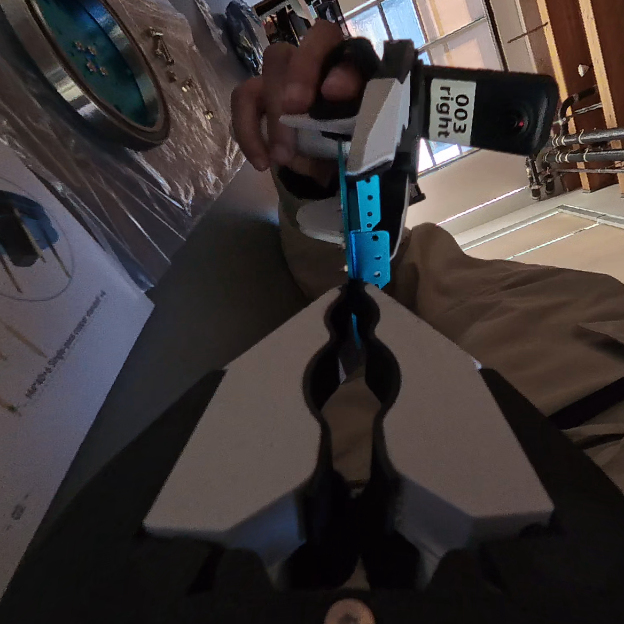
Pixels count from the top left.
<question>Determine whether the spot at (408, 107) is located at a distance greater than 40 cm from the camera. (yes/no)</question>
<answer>No</answer>
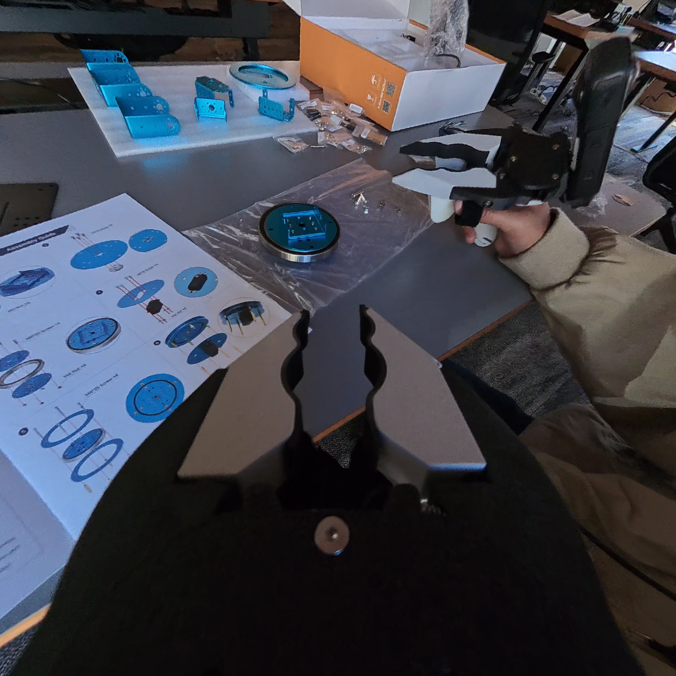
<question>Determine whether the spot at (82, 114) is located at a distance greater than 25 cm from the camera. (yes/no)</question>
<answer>Yes</answer>
